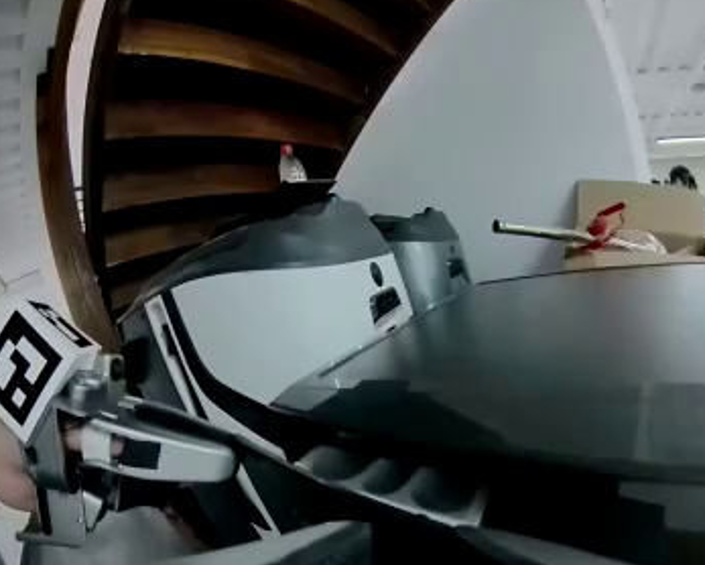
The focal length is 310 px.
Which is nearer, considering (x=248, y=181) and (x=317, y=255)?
(x=317, y=255)

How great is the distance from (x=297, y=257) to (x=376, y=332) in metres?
0.21

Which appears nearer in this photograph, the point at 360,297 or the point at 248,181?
the point at 360,297

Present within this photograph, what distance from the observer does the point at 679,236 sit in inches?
32.71

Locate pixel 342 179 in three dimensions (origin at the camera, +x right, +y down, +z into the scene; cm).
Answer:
(-6.8, -61.6, 190.8)

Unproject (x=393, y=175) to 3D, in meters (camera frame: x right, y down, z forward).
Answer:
(0.209, -0.592, 1.723)

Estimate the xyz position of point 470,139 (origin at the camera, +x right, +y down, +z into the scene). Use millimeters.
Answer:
(542, -728, 1449)

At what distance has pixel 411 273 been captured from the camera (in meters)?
1.13

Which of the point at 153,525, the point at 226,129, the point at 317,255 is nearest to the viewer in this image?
the point at 317,255

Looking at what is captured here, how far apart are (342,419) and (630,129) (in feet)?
5.65

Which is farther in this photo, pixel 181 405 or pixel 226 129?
pixel 226 129

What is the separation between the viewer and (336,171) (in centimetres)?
190.0

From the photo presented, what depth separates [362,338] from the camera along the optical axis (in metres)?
0.56

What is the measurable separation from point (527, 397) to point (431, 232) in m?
1.10

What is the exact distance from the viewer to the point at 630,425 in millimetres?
87

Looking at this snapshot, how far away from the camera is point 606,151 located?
1104mm

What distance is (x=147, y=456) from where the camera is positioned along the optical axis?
0.16 m

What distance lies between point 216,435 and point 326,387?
93 millimetres

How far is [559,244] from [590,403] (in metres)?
1.49

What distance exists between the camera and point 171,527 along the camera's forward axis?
54.22 inches

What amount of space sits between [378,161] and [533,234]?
1156 millimetres

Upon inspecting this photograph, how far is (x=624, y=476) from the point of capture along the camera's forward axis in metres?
0.07

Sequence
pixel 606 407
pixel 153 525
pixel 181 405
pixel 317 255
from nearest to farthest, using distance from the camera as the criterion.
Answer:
1. pixel 606 407
2. pixel 317 255
3. pixel 181 405
4. pixel 153 525
